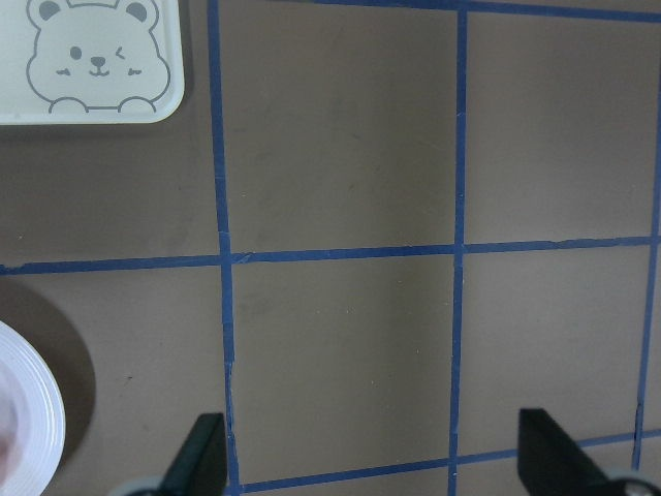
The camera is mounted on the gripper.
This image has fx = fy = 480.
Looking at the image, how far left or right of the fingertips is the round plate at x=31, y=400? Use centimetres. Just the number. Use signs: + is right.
-27.6
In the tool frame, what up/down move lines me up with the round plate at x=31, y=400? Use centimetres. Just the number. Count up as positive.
-10.4
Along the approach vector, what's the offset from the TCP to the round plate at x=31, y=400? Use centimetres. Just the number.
24.7
